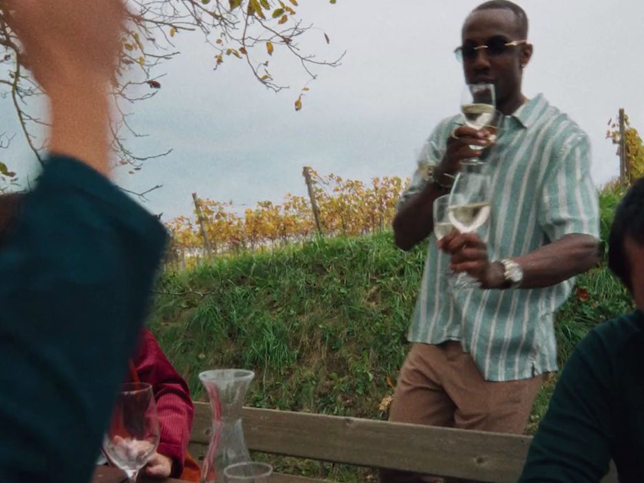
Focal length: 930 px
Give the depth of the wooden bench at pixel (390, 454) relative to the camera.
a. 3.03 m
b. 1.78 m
b. 1.78 m
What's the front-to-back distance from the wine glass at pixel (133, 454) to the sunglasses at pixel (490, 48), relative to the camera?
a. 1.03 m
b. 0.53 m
b. 0.53 m
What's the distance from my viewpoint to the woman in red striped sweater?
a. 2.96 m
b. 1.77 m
b. 1.77 m
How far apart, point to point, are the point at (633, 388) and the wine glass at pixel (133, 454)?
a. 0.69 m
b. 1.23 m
a. 0.69 m
